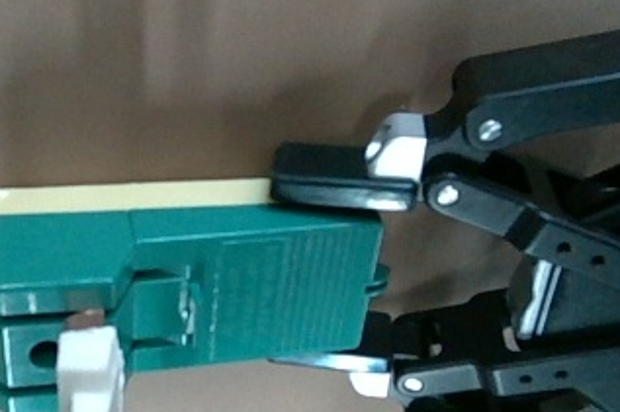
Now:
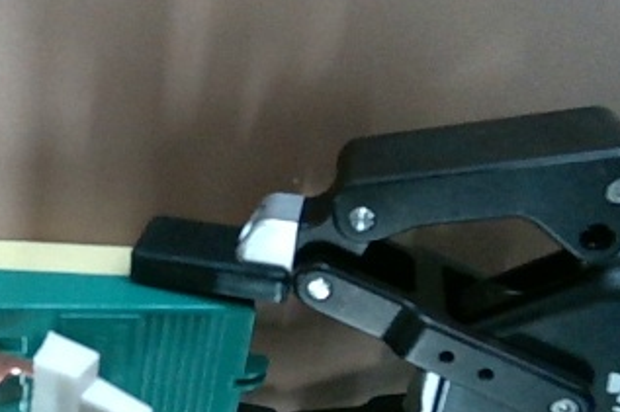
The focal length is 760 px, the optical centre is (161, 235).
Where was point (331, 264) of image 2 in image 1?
[458, 173]
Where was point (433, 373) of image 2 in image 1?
[546, 264]
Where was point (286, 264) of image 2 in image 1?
[414, 176]
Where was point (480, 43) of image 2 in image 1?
out of view
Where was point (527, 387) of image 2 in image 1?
out of view
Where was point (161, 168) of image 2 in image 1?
[284, 104]
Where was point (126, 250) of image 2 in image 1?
[256, 181]
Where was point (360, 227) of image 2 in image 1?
[487, 138]
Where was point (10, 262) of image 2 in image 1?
[161, 200]
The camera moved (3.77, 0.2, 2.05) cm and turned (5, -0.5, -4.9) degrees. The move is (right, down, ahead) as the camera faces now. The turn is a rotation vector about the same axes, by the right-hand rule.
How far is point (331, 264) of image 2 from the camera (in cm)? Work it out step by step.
In image 1: (458, 173)
Lens distortion: small
Without the rotation = (458, 173) rotated by (-5, 0.5, 4.9) degrees = (466, 265)
Parallax in x = 466 - 331 = 135 px
Pixels from centre = 466 - 161 = 305 px
Depth = (focal length * move right - pixels from centre * move ahead) / parallax = (760 * 3.77 - 305 * 2.05) / 135 = (2865.2 - 625.25) / 135 = 2239.95 / 135 = 16.6 cm
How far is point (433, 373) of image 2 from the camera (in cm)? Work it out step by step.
In image 1: (546, 264)
Lens distortion: small
Without the rotation = (546, 264) rotated by (-5, 0.5, 4.9) degrees = (551, 365)
Parallax in x = 551 - 433 = 118 px
Pixels from centre = 551 - 161 = 390 px
Depth = (focal length * move right - pixels from centre * move ahead) / parallax = (760 * 3.77 - 390 * 2.05) / 118 = (2865.2 - 799.5) / 118 = 2065.7 / 118 = 17.5 cm
